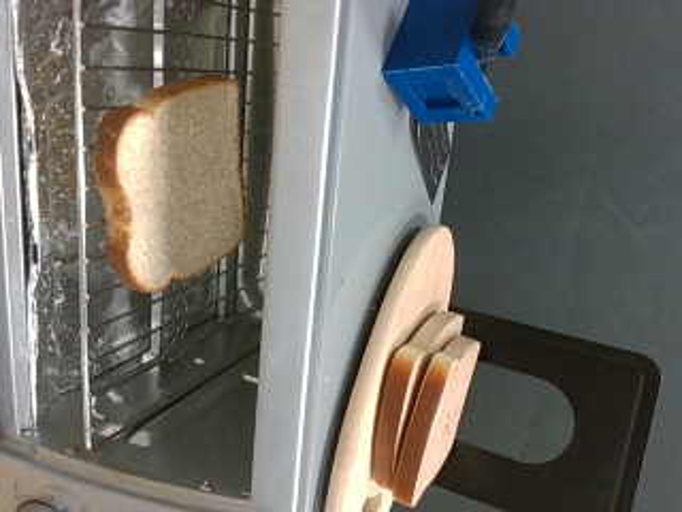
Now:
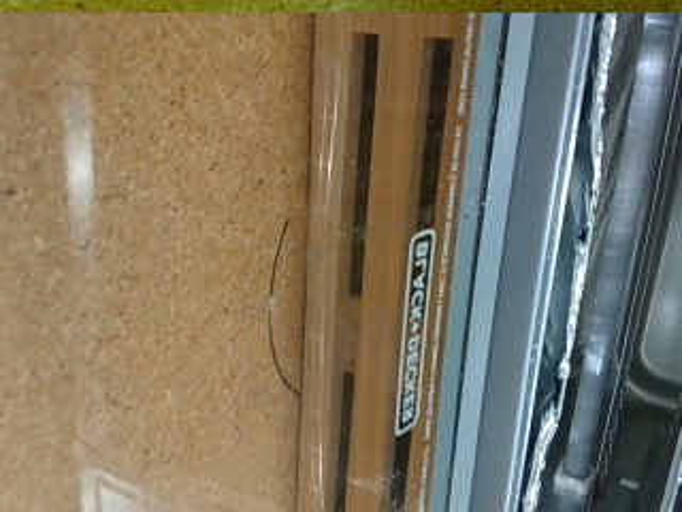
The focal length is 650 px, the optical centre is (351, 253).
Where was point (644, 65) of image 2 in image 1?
[158, 53]
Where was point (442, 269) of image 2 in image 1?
out of view
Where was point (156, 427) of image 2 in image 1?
out of view
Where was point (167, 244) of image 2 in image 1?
out of view
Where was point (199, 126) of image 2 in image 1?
out of view
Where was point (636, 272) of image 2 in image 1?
hidden
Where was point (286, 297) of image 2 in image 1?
out of view
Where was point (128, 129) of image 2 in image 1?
out of view
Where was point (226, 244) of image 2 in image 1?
out of view
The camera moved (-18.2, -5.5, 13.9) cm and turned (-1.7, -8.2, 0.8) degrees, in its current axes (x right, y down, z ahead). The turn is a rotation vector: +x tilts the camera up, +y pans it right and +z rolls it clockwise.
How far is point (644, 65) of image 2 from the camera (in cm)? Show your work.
Match in image 1: (158, 53)
Lens distortion: small
Corrected for the turn = (158, 53) rotated by (1.7, 8.2, -0.8) degrees = (252, 40)
Parallax in x = 252 - 644 = -392 px
Pixels from centre = 252 - 351 = -99 px
Depth = (focal length * move right - pixels from centre * move ahead) / parallax = (650 * (-18.2) - (-99) * 13.9) / (-392) = (-11830 - (-1376.1)) / (-392) = -10453.9 / (-392) = 26.7 cm
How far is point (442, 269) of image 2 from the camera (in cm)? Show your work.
Match in image 1: out of view, so can't triangulate
Depth by eye ~ 18.0 cm
